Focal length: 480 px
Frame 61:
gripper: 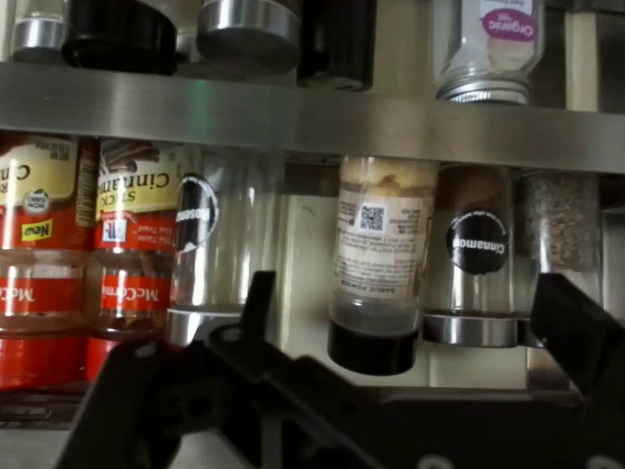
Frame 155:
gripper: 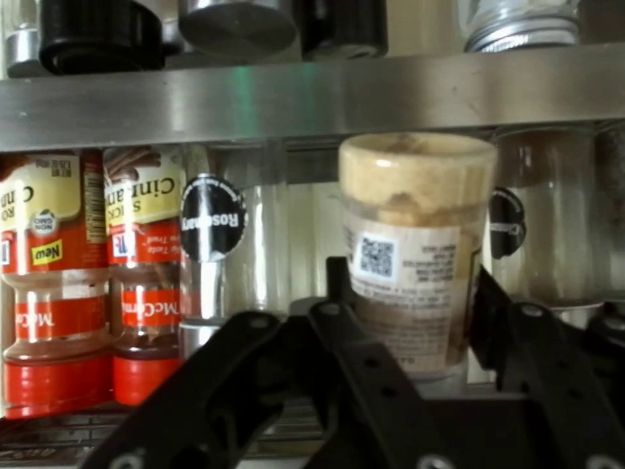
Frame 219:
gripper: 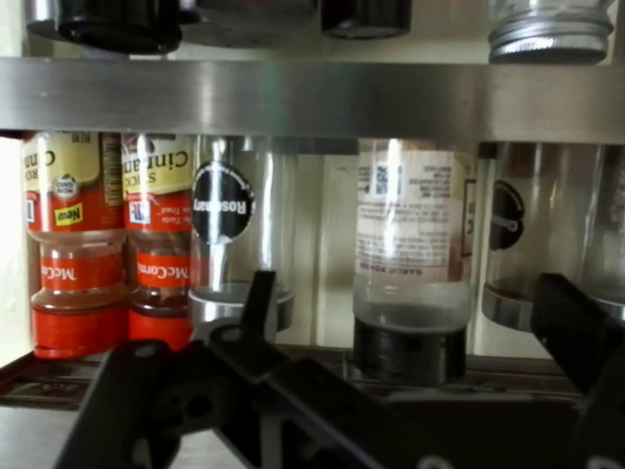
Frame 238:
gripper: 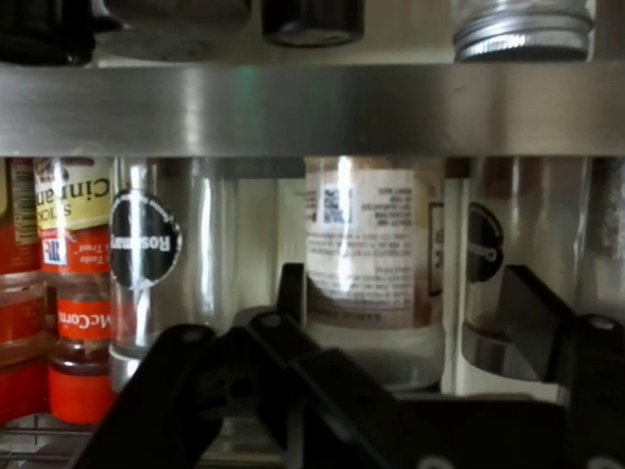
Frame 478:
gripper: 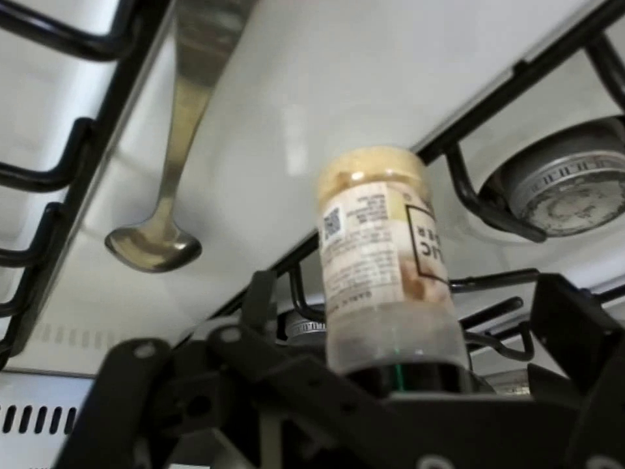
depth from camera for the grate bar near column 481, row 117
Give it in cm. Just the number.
16.6
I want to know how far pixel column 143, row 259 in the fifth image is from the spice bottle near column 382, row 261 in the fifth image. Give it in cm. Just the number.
11.9
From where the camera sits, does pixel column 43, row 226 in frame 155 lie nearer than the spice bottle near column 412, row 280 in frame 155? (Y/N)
N.
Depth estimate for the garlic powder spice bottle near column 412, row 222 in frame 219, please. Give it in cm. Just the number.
16.4
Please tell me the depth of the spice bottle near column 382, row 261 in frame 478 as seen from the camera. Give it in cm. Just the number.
15.6
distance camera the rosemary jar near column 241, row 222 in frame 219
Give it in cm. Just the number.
17.8
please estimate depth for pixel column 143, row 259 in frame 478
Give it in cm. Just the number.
22.0
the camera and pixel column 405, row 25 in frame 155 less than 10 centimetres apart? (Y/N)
N.
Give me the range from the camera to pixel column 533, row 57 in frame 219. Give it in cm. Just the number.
17.8
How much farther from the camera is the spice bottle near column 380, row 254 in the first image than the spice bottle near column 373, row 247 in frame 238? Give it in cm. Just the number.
4.8
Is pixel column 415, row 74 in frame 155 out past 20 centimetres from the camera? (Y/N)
N.
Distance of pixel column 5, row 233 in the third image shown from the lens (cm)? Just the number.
24.2
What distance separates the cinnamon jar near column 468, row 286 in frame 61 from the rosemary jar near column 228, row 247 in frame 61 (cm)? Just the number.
11.5
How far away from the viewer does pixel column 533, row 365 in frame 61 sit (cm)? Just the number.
25.2
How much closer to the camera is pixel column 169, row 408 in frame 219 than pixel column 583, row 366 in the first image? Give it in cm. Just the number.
2.1
